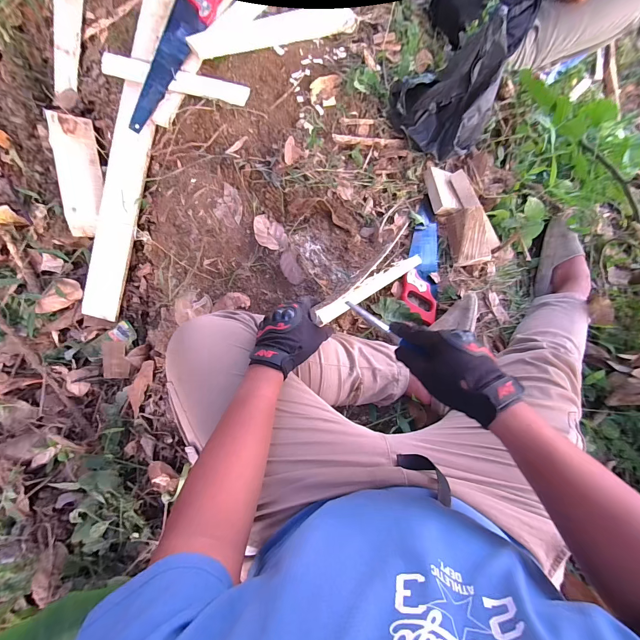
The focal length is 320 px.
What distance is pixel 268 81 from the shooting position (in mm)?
870

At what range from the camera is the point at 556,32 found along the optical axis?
115.7 centimetres

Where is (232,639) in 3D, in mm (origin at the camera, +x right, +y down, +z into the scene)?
(-54, 202, 194)

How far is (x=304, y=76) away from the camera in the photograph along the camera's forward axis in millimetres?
883

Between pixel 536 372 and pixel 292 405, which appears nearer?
pixel 292 405

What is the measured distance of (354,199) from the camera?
85.1 cm

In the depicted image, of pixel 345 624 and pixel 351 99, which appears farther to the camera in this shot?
pixel 351 99

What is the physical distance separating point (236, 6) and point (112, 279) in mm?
795

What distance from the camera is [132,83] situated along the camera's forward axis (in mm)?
847

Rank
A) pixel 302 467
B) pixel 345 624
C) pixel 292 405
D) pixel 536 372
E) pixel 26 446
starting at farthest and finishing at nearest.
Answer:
pixel 26 446
pixel 536 372
pixel 292 405
pixel 302 467
pixel 345 624

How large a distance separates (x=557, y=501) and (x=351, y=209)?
2.388 ft

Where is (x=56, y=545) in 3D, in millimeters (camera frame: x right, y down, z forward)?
(-467, 402, 570)

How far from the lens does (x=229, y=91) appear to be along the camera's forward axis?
0.841 meters

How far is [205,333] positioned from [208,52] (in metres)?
0.785

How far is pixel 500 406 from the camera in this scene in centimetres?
31.9

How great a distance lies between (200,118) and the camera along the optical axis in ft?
2.674

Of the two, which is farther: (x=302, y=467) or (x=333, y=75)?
(x=333, y=75)

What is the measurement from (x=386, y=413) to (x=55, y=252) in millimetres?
889

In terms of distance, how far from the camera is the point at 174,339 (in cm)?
51.4

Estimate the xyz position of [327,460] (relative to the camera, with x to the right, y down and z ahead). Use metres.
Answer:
(0.012, 0.204, 0.448)

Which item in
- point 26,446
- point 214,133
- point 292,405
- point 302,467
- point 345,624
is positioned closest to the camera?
point 345,624

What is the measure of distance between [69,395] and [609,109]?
2136 millimetres

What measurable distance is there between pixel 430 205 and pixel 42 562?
1133 millimetres
